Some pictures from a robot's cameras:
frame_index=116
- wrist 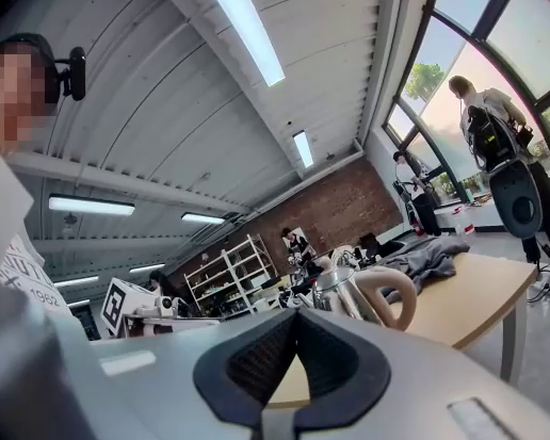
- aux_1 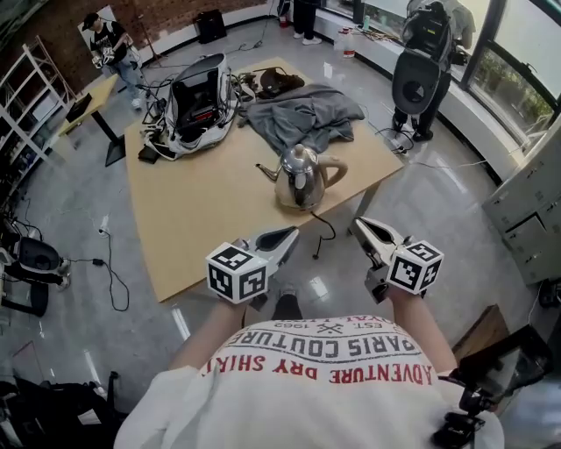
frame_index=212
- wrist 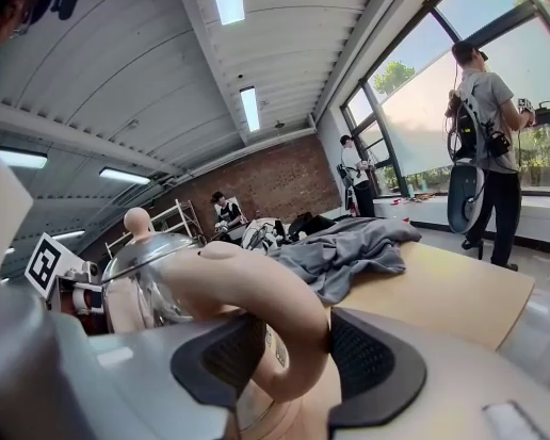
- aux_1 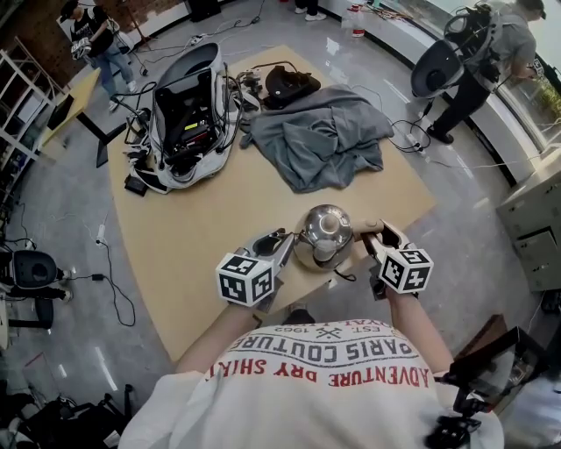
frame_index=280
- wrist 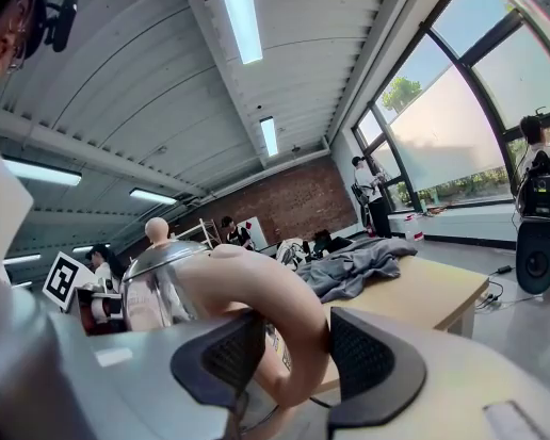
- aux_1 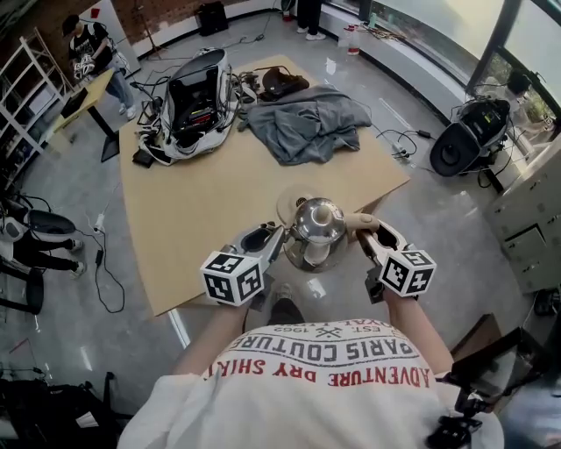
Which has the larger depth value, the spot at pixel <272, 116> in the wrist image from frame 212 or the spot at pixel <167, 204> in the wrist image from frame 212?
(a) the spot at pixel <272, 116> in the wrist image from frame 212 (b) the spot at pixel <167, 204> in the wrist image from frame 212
b
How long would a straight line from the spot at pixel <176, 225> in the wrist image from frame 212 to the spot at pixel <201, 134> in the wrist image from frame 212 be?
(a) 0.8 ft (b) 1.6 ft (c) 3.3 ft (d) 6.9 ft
d
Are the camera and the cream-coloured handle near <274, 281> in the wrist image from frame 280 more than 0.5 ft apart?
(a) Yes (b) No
b
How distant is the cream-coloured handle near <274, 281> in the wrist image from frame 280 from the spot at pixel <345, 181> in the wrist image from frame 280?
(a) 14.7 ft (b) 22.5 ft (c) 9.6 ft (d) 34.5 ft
a
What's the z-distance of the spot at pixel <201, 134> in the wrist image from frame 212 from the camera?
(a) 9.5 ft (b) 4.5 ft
a
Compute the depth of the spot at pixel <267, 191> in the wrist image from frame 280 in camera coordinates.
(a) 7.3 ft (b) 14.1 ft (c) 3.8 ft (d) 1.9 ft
b
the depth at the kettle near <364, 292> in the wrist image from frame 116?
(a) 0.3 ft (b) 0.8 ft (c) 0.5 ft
b
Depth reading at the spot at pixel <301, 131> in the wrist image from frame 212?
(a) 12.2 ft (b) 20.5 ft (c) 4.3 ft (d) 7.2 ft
a
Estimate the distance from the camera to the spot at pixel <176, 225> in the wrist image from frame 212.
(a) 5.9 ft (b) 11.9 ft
b
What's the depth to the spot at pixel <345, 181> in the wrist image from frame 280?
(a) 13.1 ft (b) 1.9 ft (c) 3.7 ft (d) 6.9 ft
a
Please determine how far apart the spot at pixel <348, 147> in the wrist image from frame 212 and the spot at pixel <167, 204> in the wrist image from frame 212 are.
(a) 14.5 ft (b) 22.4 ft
a
